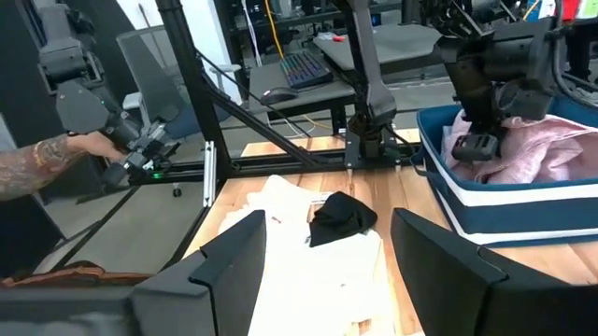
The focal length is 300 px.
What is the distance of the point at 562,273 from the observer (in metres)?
0.41

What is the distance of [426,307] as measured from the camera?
8.2cm

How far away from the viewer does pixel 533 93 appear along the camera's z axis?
387 millimetres

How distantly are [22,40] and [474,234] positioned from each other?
305.5cm

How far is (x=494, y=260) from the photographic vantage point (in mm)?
67

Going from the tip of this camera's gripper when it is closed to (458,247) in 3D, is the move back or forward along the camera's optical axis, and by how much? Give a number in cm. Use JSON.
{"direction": "back", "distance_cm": 3.6}

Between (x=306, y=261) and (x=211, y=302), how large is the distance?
425mm

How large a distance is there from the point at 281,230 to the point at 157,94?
2378 mm

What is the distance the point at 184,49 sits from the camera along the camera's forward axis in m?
0.62

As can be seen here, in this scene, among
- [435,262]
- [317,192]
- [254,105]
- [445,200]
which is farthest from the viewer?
[254,105]

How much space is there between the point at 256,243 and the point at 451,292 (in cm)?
5.2

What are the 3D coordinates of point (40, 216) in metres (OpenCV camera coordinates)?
(-1.791, 0.316, 2.024)

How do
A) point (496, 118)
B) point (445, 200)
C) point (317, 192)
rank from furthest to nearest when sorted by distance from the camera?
point (317, 192) > point (445, 200) > point (496, 118)

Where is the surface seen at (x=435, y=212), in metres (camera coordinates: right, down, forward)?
(0.240, 0.079, 0.553)

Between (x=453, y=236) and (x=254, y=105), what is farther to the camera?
(x=254, y=105)

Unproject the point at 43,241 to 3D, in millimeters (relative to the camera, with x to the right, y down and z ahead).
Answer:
(-1768, 485, 2018)

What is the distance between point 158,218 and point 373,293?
2.18 metres

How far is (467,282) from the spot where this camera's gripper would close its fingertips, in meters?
0.05

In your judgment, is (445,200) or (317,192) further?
(317,192)

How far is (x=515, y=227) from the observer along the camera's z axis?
43.2cm

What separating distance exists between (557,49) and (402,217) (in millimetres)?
384

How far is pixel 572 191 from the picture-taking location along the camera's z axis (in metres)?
0.38

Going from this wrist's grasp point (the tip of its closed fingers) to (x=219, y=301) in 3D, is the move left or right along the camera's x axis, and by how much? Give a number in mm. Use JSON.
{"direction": "left", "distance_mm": 28}

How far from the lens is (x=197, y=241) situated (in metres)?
0.59

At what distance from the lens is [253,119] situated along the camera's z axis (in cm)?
70.0

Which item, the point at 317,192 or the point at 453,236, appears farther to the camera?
the point at 317,192

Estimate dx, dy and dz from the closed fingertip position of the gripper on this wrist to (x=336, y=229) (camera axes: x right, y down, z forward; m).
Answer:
(0.044, 0.085, 0.415)
